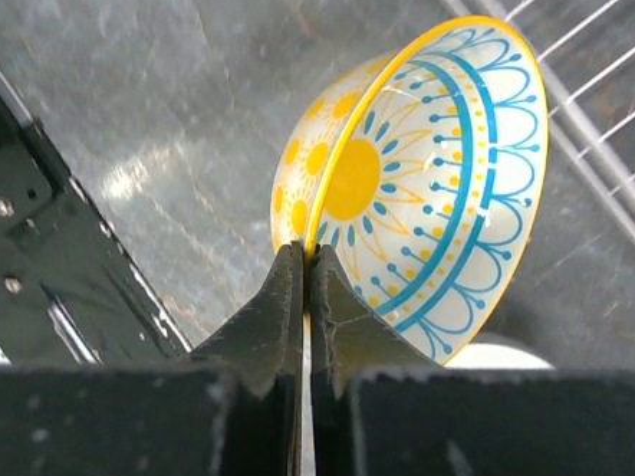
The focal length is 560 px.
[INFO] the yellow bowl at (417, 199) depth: 22 cm
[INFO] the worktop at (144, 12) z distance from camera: 34 cm
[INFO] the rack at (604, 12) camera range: 31 cm
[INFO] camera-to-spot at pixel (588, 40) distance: 32 cm
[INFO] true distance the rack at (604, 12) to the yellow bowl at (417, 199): 19 cm
